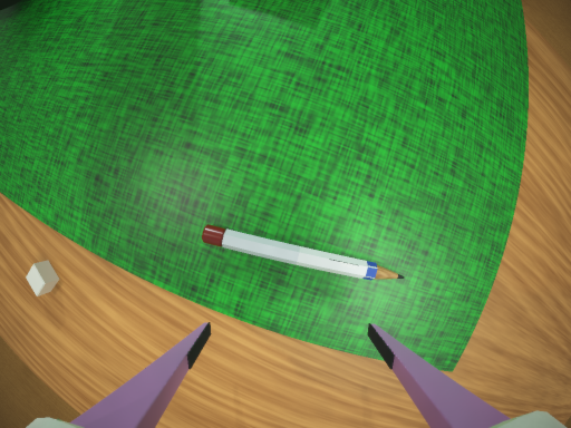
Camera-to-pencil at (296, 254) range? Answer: 14.6 cm.
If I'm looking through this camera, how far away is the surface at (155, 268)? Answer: 15.5 cm.
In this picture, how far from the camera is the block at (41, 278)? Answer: 13.8 cm.
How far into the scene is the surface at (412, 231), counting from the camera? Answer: 15.7 cm.
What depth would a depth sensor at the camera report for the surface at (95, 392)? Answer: 15.8 cm.
